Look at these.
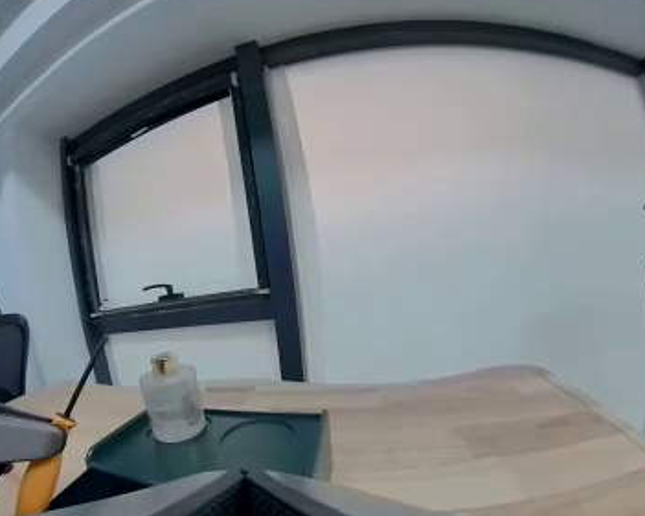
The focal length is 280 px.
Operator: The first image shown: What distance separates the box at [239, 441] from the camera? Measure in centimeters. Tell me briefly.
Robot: The box at [239, 441] lies at roughly 23.0 centimeters from the camera.
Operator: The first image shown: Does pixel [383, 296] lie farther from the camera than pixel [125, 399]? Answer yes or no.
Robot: yes
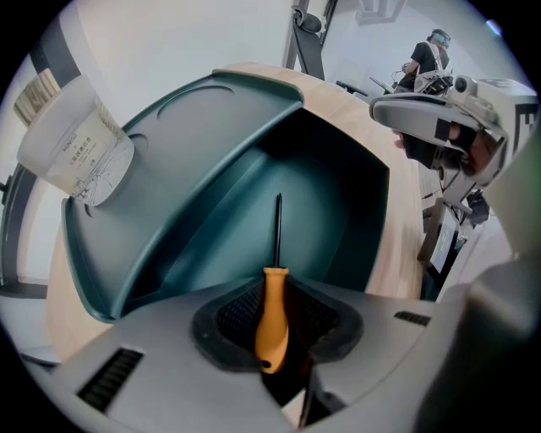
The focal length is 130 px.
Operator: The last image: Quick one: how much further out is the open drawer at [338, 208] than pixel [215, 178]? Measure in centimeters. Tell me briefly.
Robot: The depth of the open drawer at [338, 208] exceeds that of pixel [215, 178] by 7.0 centimeters.
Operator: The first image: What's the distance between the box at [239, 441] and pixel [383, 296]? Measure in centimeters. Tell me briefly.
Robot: The distance from the box at [239, 441] to pixel [383, 296] is 70.0 centimeters.
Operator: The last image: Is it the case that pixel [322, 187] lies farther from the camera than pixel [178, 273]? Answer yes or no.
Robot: yes
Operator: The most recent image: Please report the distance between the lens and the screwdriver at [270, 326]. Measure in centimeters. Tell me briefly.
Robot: Looking through the camera, the screwdriver at [270, 326] is about 9.5 centimeters away.
